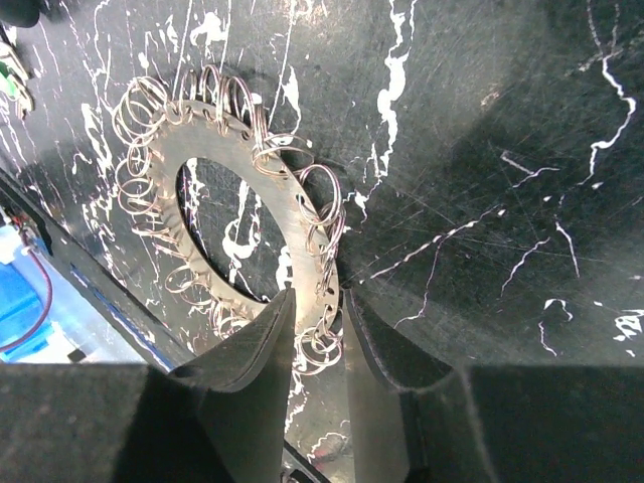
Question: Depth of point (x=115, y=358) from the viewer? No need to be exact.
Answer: 63 centimetres

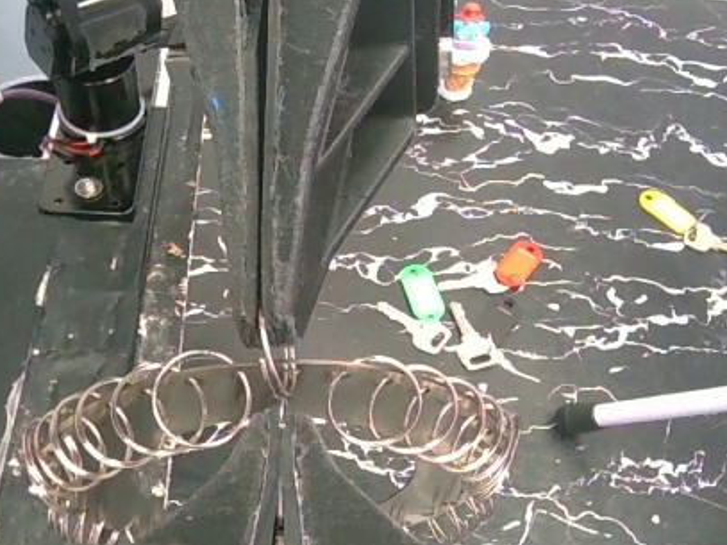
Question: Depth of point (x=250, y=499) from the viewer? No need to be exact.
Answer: 9 centimetres

